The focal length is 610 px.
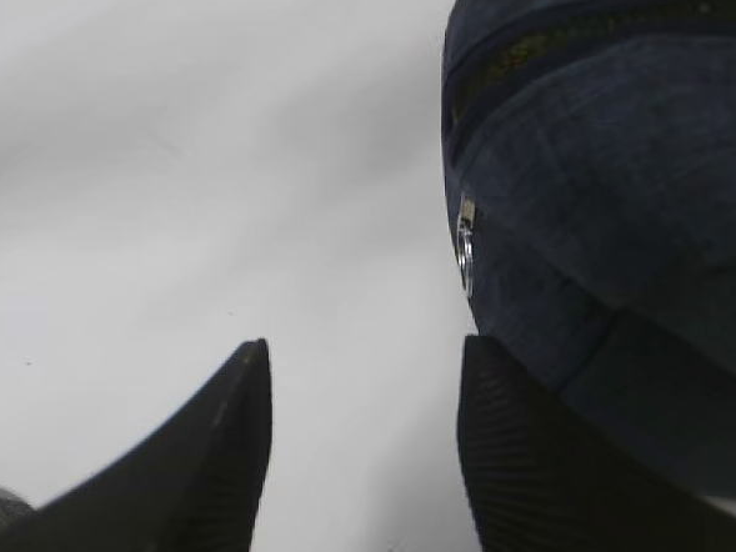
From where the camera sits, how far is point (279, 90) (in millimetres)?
419

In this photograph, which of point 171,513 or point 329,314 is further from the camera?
point 329,314

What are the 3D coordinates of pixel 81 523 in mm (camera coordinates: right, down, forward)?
(-29, 25, 65)

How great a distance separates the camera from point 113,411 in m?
0.278

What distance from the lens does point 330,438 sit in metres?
0.258

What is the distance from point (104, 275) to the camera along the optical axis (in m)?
0.331

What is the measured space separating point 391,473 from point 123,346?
5.72 inches

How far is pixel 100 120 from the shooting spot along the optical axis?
1.378ft

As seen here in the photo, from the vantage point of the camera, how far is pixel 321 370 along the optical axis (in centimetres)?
27.9

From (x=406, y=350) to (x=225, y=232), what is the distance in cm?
12.9

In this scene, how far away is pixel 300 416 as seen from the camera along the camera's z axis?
266 mm

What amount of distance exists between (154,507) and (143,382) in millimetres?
233

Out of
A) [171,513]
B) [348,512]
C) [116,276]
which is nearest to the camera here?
[171,513]

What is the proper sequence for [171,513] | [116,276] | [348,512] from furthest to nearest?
1. [116,276]
2. [348,512]
3. [171,513]

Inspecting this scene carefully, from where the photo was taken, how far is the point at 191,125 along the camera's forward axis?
40.5 centimetres

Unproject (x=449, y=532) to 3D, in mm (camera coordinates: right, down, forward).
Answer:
(30, 94, 229)

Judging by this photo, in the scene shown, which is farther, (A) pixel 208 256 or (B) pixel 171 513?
(A) pixel 208 256

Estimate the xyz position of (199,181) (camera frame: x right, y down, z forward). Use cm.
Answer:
(-10.2, -5.7, 37.0)

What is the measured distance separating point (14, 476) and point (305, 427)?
12.3 centimetres

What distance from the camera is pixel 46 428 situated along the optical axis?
275mm

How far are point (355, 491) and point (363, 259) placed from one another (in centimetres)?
11.9

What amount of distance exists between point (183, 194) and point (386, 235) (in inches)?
5.09

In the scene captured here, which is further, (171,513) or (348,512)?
(348,512)
